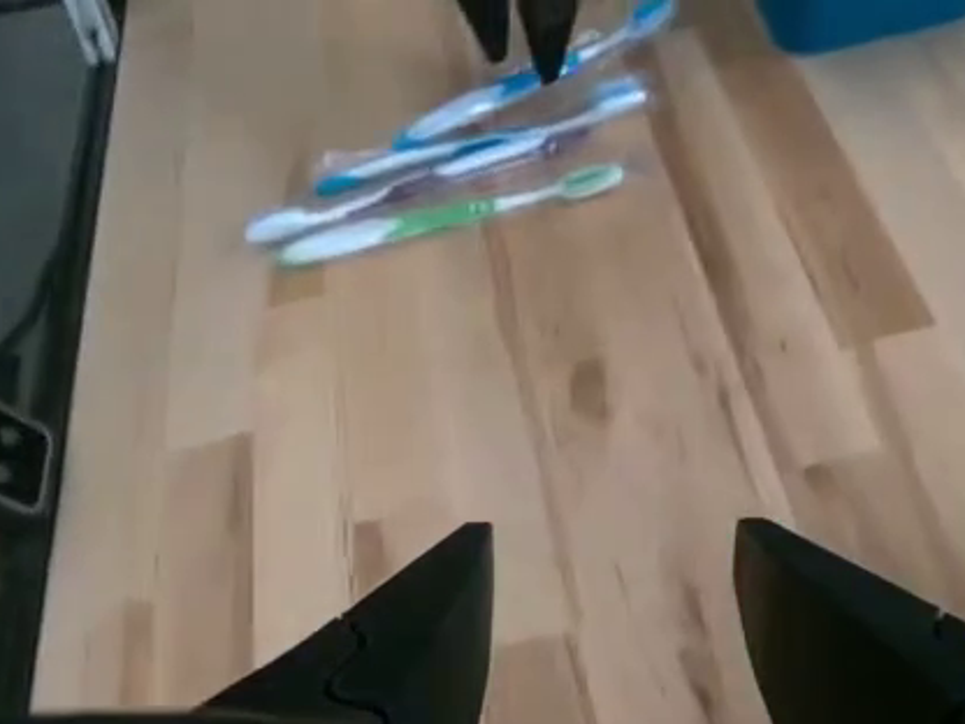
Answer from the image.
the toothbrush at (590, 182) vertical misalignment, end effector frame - 33 millimeters up.
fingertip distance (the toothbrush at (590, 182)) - 312 millimeters.
